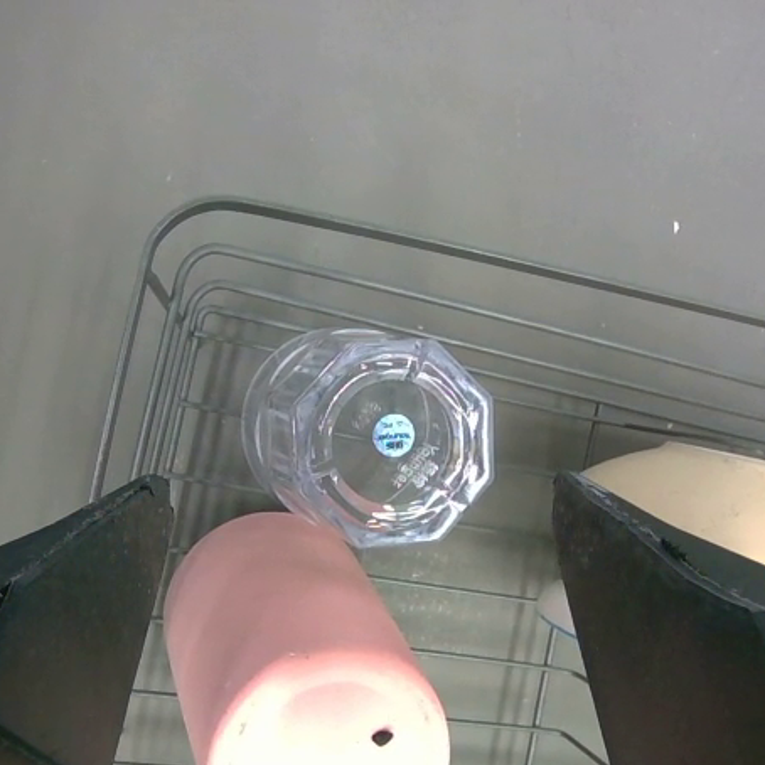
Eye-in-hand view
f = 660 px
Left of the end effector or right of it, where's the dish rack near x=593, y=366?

Right for the dish rack near x=593, y=366.

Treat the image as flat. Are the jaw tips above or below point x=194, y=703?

In the image, the jaw tips are above point x=194, y=703.

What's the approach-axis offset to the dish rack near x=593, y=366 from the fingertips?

Roughly 15.4 centimeters ahead of the tips.

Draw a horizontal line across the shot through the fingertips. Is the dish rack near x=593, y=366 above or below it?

In the shot, the dish rack near x=593, y=366 is above the fingertips.

